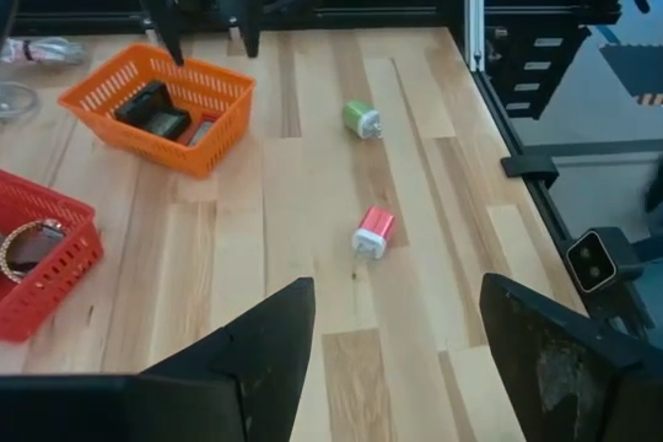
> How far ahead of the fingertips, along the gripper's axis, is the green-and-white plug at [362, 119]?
roughly 34.4 cm
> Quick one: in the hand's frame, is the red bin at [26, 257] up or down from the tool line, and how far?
down by 7.7 cm
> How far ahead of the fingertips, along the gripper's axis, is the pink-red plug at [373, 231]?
roughly 22.5 cm
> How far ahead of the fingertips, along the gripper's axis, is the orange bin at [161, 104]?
roughly 35.0 cm
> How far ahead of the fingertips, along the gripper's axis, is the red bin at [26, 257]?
roughly 19.1 cm
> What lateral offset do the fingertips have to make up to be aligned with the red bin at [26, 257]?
left by 28.5 cm
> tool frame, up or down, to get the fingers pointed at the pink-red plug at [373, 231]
down
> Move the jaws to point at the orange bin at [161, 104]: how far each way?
left by 23.4 cm, then up by 3.1 cm
